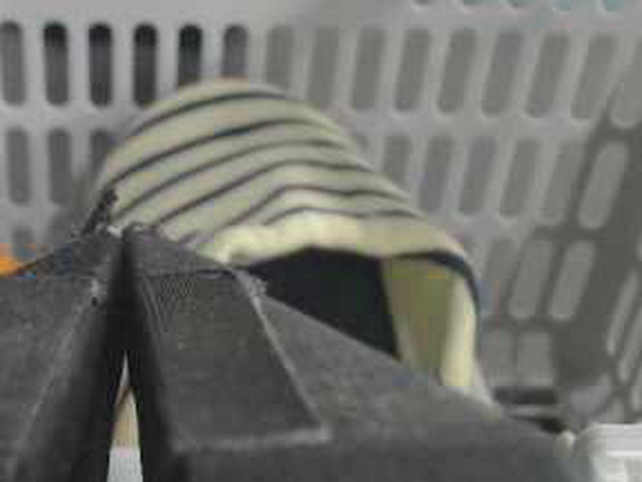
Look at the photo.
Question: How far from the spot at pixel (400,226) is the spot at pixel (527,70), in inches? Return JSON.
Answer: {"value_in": 5.2}

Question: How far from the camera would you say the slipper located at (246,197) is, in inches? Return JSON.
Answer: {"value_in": 16.7}

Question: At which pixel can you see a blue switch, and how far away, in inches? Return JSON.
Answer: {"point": null, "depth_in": null}

